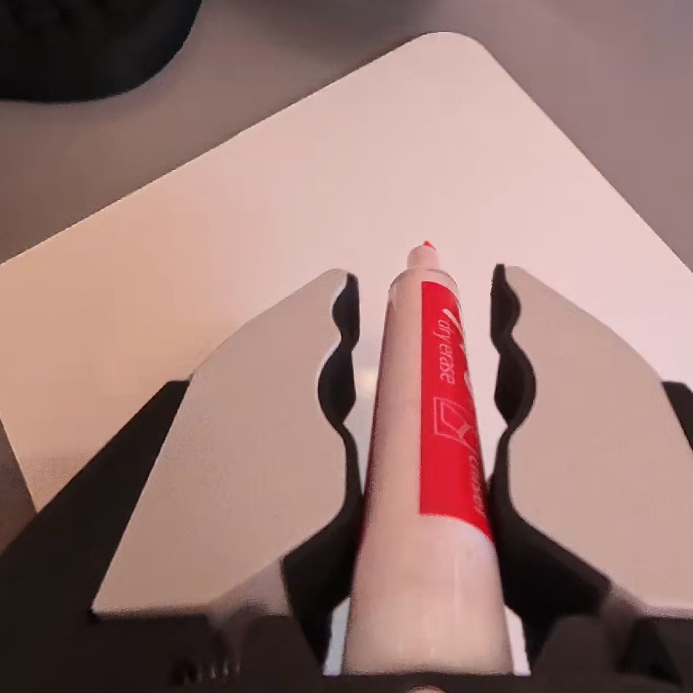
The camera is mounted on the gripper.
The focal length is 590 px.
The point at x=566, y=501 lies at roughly 2.8 in from the camera.
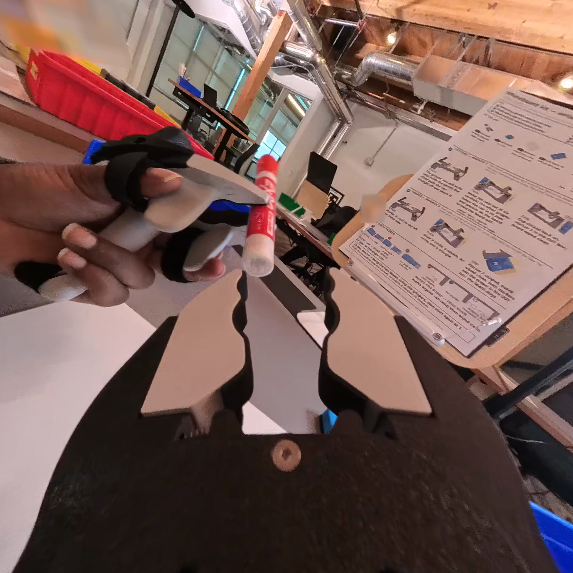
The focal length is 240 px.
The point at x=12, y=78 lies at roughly 21.4 in from the camera.
